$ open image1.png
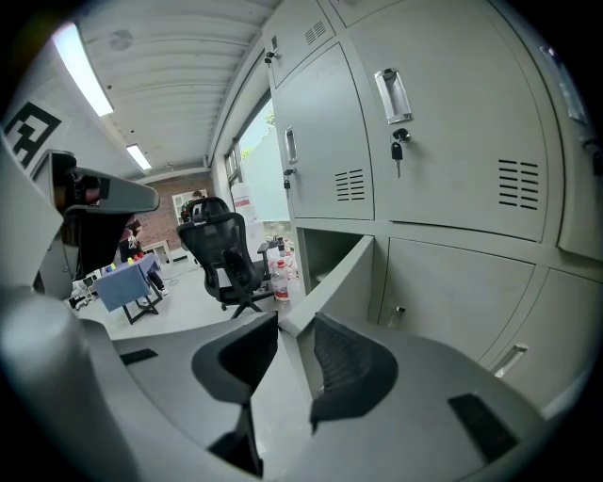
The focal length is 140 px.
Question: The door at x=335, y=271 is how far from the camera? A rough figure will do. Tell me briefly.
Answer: The depth is 16 centimeters.

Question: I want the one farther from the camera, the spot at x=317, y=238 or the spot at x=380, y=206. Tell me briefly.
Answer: It's the spot at x=317, y=238.

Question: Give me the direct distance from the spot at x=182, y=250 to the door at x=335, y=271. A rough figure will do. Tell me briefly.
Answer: Roughly 483 centimeters.

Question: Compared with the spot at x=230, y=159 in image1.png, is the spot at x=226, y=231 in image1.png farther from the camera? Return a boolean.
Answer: false

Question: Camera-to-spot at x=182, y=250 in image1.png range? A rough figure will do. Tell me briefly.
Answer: 350 centimeters or so.

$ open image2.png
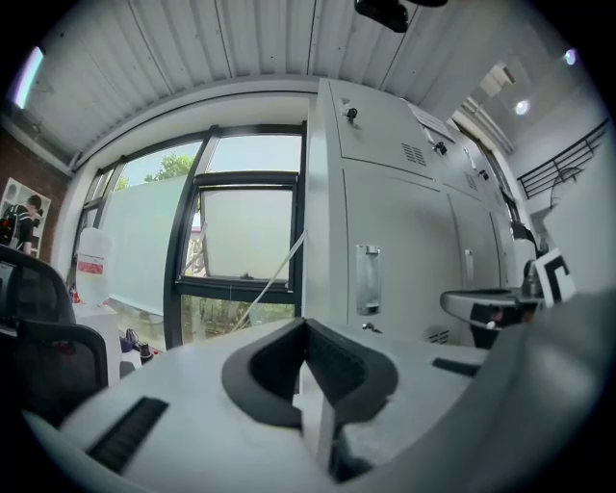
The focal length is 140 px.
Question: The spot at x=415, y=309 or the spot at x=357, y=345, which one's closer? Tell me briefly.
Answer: Pretty sure it's the spot at x=357, y=345.

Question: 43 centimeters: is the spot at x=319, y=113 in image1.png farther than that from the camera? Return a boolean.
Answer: false

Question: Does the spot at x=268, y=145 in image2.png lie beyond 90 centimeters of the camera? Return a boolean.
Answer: true

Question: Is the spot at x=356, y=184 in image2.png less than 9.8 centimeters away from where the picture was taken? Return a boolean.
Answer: false

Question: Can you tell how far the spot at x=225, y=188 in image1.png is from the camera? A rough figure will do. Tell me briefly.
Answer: Depth: 332 centimeters.

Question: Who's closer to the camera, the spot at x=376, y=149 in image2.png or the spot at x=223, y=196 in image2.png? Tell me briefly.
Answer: Looks like the spot at x=376, y=149 in image2.png.

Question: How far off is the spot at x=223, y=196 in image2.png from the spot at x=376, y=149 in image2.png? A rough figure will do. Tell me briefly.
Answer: Somewhere around 116 centimeters.

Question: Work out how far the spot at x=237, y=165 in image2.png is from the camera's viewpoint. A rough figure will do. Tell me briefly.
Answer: Looks like 113 centimeters.

